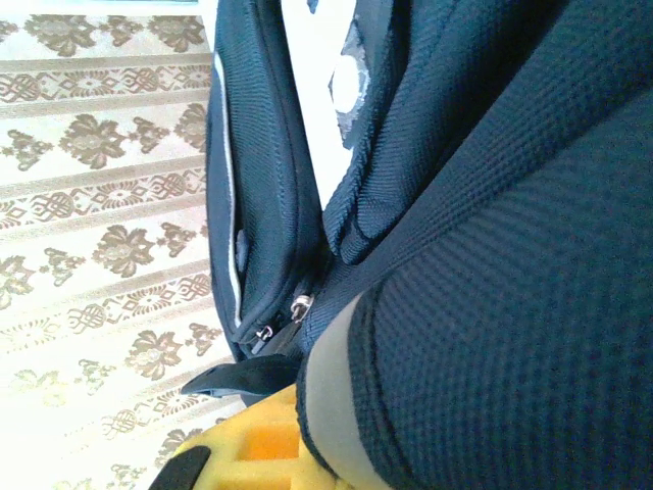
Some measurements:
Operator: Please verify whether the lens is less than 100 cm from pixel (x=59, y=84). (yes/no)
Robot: Yes.
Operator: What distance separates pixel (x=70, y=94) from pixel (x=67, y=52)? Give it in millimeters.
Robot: 51 mm.
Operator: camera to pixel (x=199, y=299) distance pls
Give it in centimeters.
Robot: 54.9 cm.
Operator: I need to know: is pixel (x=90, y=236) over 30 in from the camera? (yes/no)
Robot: No.
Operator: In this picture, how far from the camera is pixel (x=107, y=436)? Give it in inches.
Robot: 19.5 in.
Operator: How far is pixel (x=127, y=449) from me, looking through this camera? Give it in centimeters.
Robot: 50.5 cm.
